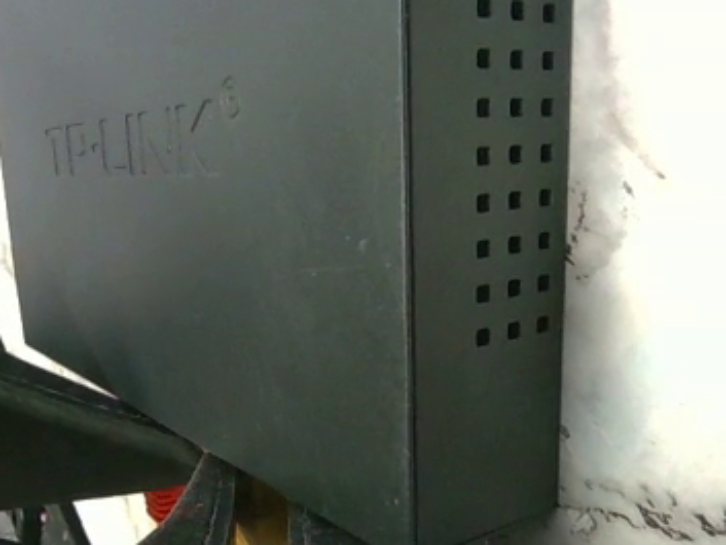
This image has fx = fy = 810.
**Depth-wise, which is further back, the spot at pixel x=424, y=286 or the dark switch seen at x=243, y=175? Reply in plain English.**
Of the spot at pixel x=424, y=286 and the dark switch seen at x=243, y=175, the one farther from the camera is the dark switch seen at x=243, y=175.

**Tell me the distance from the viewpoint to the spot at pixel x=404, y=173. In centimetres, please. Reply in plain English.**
The spot at pixel x=404, y=173 lies at roughly 8.3 cm from the camera.

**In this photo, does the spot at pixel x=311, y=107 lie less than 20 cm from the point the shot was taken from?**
yes

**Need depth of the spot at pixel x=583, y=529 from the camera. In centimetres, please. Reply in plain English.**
The camera sees the spot at pixel x=583, y=529 at a depth of 10.1 cm.

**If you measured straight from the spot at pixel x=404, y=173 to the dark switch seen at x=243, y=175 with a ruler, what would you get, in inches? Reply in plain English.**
From the spot at pixel x=404, y=173 to the dark switch seen at x=243, y=175 it is 1.2 in.

